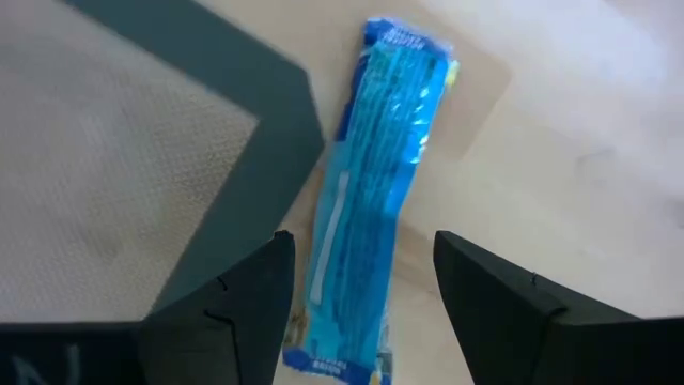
### Along the viewing direction, how far away is the blue bar at pixel (376,193)?
Approximately 10.8 cm.

### Q: distance between the blue bar at pixel (376,193) and point (111,136)?
Approximately 9.7 cm.

### Which object has the greater depth, point (663,108) or point (109,178)?
Point (663,108).

### How far does the camera sit from point (557,106)?
Approximately 14.2 cm.

### Compute the depth of point (462,85) in camera coordinates.
Approximately 13.7 cm.

### Distance of point (95,117) from the lens?
Approximately 12.3 cm.

### Work out how far point (451,152) is from the camera's viewpoint.
Approximately 13.9 cm.

